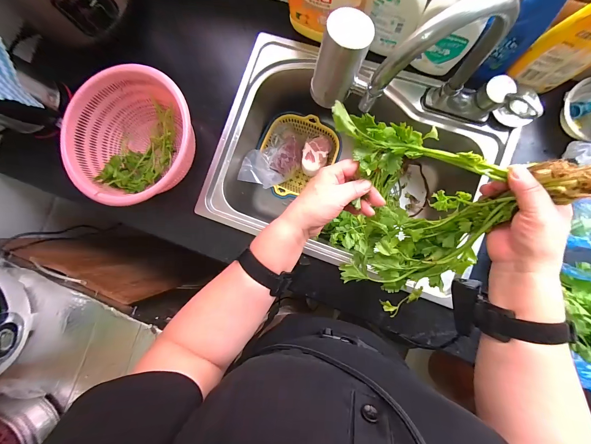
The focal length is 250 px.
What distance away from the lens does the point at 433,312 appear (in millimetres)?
510

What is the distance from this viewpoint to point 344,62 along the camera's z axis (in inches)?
12.30

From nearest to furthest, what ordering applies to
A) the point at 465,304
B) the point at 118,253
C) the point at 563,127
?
the point at 465,304 < the point at 563,127 < the point at 118,253

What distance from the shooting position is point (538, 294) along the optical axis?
0.27 metres

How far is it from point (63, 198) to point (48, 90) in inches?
12.06

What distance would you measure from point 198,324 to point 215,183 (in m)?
0.34

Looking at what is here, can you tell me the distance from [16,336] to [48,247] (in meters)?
0.27

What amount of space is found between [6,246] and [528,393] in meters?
0.93

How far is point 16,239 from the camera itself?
1.900ft

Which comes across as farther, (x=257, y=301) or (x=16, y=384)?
(x=16, y=384)

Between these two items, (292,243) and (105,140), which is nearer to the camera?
(292,243)

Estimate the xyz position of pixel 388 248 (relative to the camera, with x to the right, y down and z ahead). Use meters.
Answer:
(0.131, 0.038, 0.360)

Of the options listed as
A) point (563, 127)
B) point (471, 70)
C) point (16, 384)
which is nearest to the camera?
point (471, 70)

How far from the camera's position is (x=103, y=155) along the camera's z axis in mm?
541

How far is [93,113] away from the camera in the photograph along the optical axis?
477mm

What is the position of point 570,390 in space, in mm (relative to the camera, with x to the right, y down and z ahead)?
(279, 170, 258)

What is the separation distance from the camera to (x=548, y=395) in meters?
0.26

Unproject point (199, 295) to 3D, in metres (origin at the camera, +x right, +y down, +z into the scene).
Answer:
(-0.121, 0.093, 0.322)

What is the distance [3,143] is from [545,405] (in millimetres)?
991

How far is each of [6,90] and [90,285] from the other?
1.362 feet

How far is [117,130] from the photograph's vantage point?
20.98 inches

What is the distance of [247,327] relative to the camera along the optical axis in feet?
1.03
